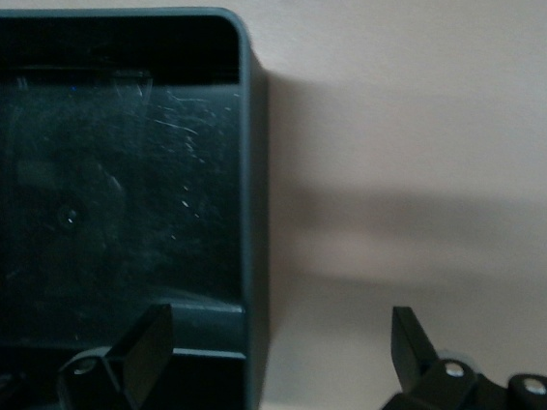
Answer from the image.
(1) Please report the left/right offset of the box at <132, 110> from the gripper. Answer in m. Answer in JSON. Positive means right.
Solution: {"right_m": -0.117}
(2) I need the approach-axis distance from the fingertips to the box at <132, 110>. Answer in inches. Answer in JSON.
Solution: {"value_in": 4.7}
